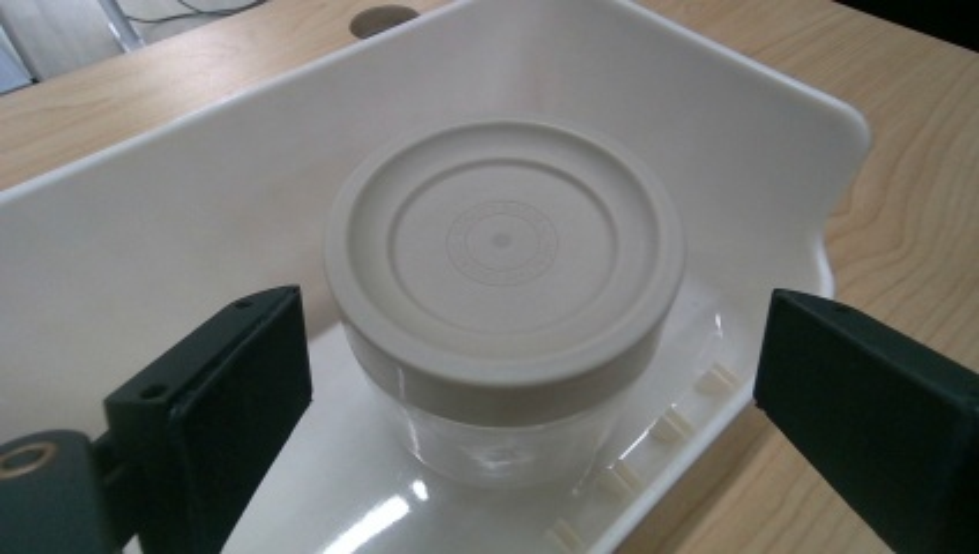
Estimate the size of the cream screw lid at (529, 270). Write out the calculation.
Actual size ≈ 7.3 cm
Edge pixels: (326, 270), (682, 270)
Size in the image = 682 - 326 = 356 px
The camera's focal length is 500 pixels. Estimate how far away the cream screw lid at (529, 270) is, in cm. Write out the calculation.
Depth = focal length × actual size / size in the image = 500 × 7.3 / 356 = 10.3 cm
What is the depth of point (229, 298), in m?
0.170
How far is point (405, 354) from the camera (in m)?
0.092
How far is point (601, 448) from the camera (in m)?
0.170
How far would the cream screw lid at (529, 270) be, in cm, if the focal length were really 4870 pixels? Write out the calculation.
Depth = focal length × actual size / size in the image = 4870 × 7.3 / 356 = 99.9 cm
